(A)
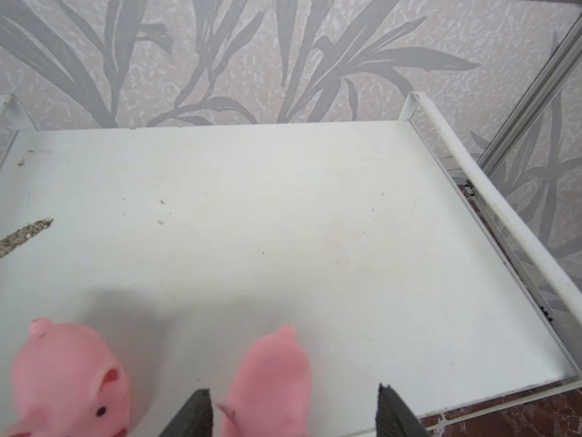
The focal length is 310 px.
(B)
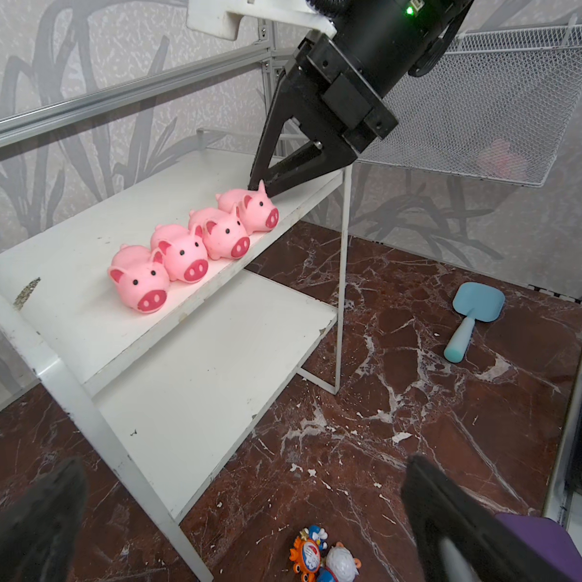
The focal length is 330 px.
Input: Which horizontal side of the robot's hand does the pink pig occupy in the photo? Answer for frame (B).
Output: left
